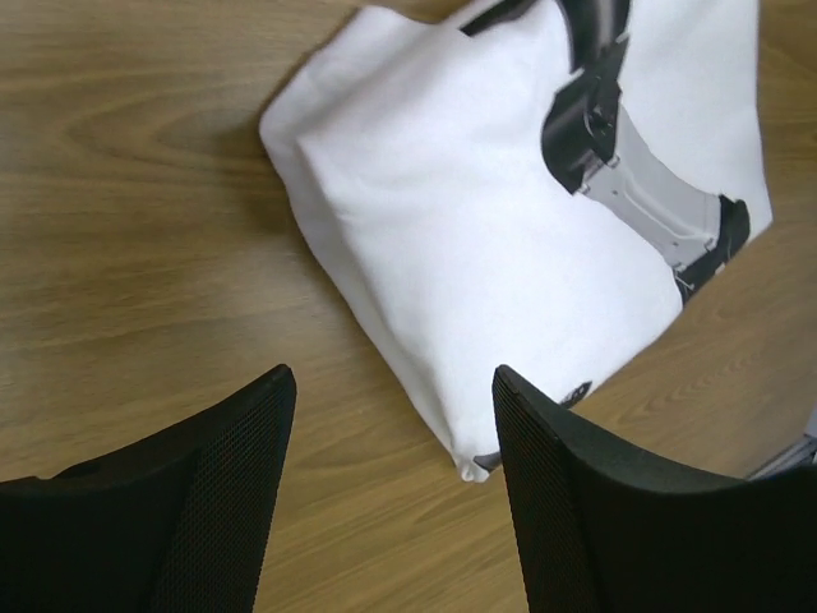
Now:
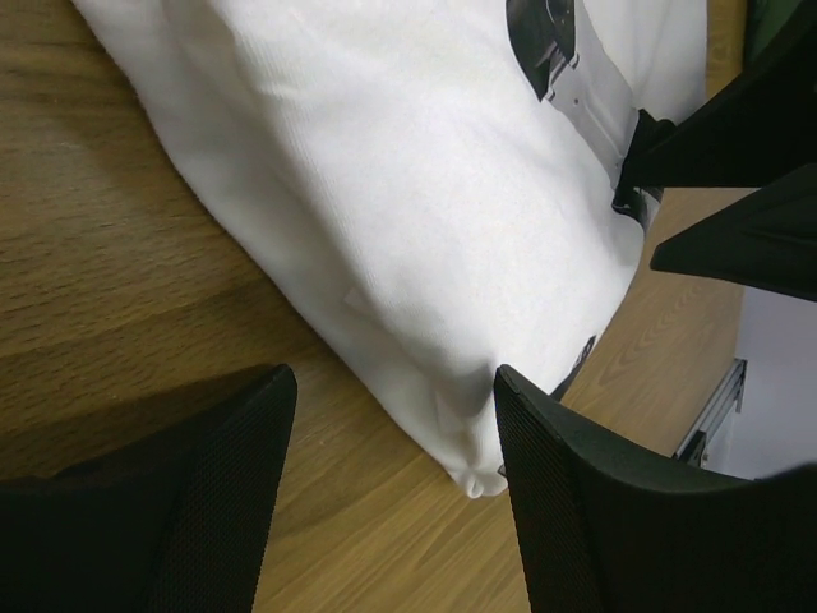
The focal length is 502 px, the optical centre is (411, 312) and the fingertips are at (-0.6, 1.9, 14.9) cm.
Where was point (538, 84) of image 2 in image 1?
[569, 183]
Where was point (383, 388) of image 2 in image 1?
[408, 384]
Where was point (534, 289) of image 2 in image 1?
[525, 337]
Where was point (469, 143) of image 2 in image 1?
[487, 233]
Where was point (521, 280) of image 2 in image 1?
[514, 330]
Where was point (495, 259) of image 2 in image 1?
[495, 313]
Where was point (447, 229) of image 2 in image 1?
[452, 290]
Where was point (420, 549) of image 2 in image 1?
[420, 510]
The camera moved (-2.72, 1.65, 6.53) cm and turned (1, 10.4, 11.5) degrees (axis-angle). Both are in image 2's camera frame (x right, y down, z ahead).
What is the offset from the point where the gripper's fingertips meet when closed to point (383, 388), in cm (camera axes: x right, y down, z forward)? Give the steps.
Same point in image 1: (408, 384)
Lens distortion: small
Without the rotation = (408, 384) rotated by (-1, -10.4, -11.5) degrees = (332, 402)
Shift in x = 332 - 383 = -51 px
Pixels from centre = 332 - 411 = -79 px
Depth = (focal length * move right - pixels from centre * move ahead) / shift = (502 * (-2.72) - (-79) * 6.53) / (-51) = (-1365.44 - (-515.87)) / (-51) = -849.57 / (-51) = 16.7 cm
Right of the camera = (x - centre x) * depth / focal length = (383 - 411) * 16.7 / 502 = -0.9 cm
Down from the camera = (y - centre y) * depth / focal length = (388 - 312) * 16.7 / 502 = 2.5 cm
Offset = (right, down, depth) - fingertips = (-0.9, 2.5, 16.7) - (-0.6, 1.9, 14.9) = (-0.3, 0.6, 1.8) cm
Between the fingers? maybe
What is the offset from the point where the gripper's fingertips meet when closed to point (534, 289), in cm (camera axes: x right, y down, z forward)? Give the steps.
Same point in image 1: (525, 337)
Lens distortion: small
Without the rotation = (525, 337) rotated by (-1, -10.4, -11.5) degrees = (436, 331)
Shift in x = 436 - 534 = -98 px
Pixels from centre = 436 - 411 = 25 px
Depth = (focal length * move right - pixels from centre * move ahead) / shift = (502 * (-2.72) - 25 * 6.53) / (-98) = (-1365.44 - 163.25) / (-98) = -1528.69 / (-98) = 15.6 cm
Right of the camera = (x - centre x) * depth / focal length = (534 - 411) * 15.6 / 502 = 3.8 cm
Down from the camera = (y - centre y) * depth / focal length = (289 - 312) * 15.6 / 502 = -0.7 cm
Offset = (right, down, depth) - fingertips = (3.8, -0.7, 15.6) - (-0.6, 1.9, 14.9) = (4.4, -2.6, 0.7) cm
Between the fingers? no
